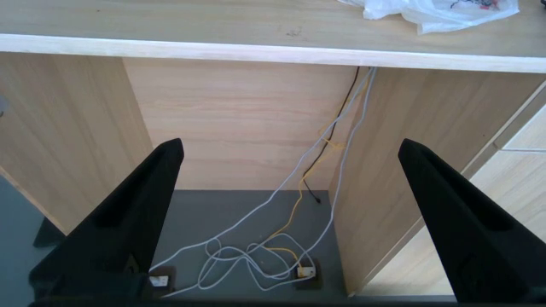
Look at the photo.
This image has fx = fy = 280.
How far into the scene is the spot at 56,127, counting from the camera? Write numbers in words. Twenty-two inches
how far is it the spot at 288,159 to the spot at 255,25
Write numbers in words. Thirty-four inches
Can you tell how far the spot at 48,108 is from the camera? Write numbers in words. Twenty-one inches
I want the one farther from the camera, the spot at 234,197 or the spot at 255,25. The spot at 234,197
Give the depth of the spot at 288,159 relative to the camera. Write numbers in words. Forty-six inches
